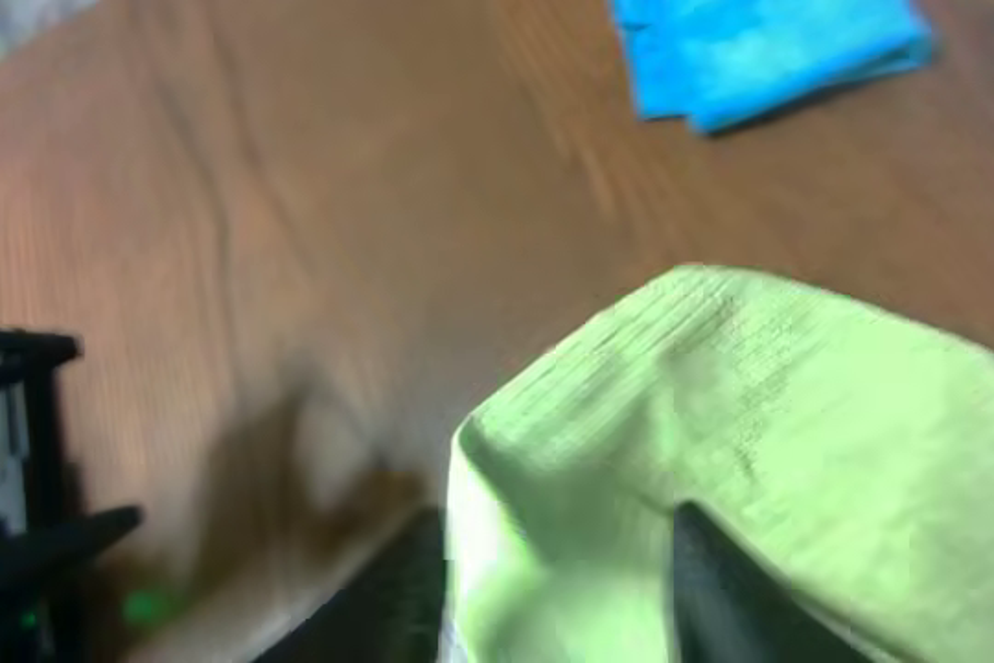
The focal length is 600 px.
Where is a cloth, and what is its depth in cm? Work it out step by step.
Position in the image: (729, 58)
Edge pixels: (630, 66), (915, 66)
Size in the image = 915 - 630 = 285 px
Real size: about 16.4 cm
Distance from the camera = focal length * real size / size in the image = 600 * 16.4 / 285 = 34.5 cm
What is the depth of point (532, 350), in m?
0.340
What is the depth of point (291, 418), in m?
0.362
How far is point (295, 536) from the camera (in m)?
0.336
